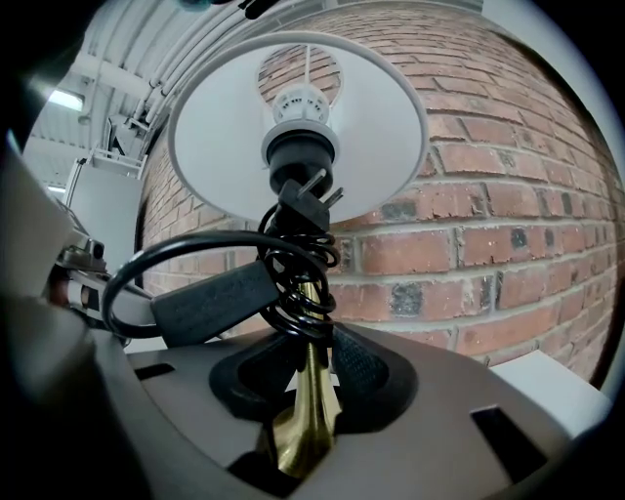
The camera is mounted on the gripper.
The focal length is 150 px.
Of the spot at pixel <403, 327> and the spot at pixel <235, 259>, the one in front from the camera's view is the spot at pixel <403, 327>.
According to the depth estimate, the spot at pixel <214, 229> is 29 centimeters from the camera.
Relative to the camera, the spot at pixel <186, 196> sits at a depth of 37 centimeters.
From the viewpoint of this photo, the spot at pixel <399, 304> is 16 centimeters away.
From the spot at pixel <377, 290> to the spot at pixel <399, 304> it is 3 centimeters.
